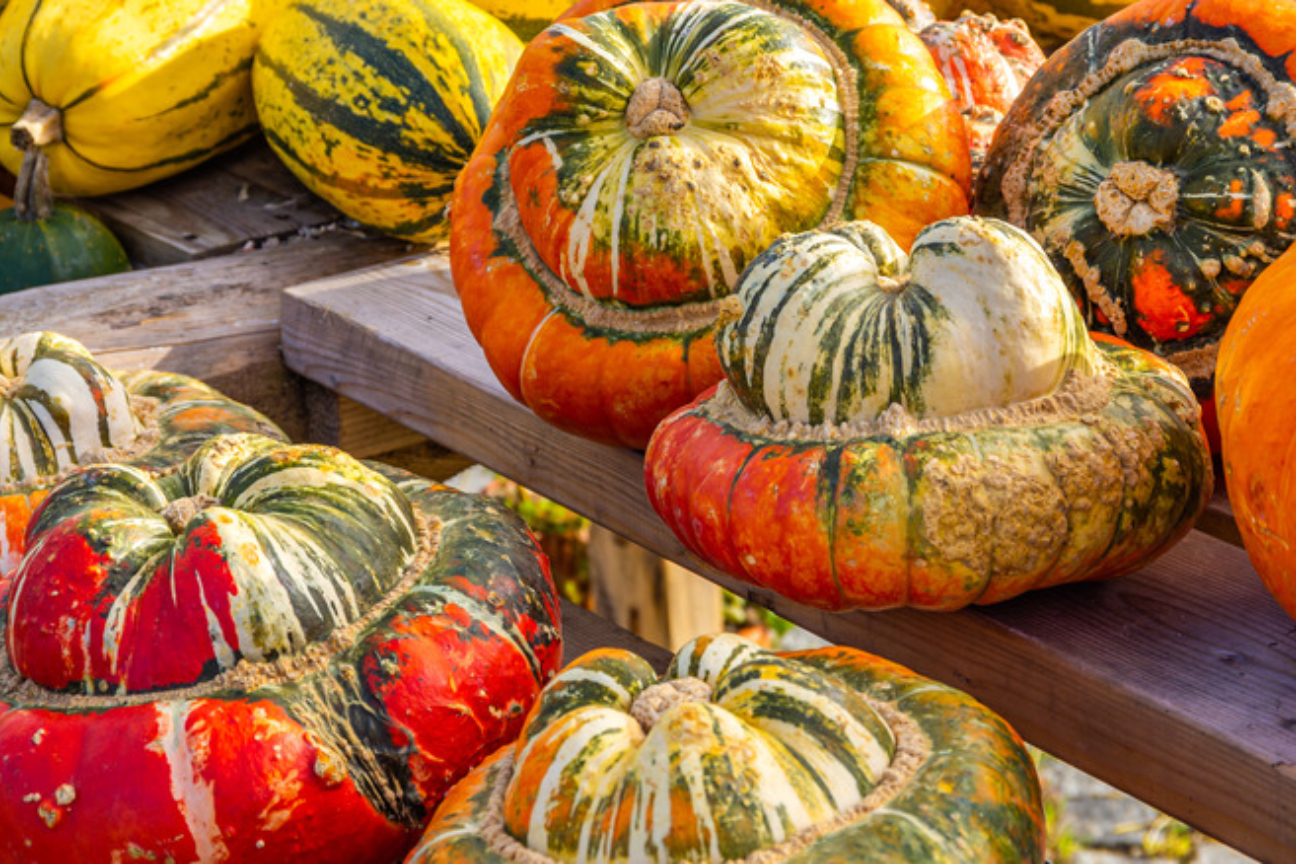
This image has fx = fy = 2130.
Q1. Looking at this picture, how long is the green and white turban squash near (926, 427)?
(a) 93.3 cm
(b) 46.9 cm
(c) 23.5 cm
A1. c

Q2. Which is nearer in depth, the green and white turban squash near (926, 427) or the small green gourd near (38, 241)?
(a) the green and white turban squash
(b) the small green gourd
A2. a

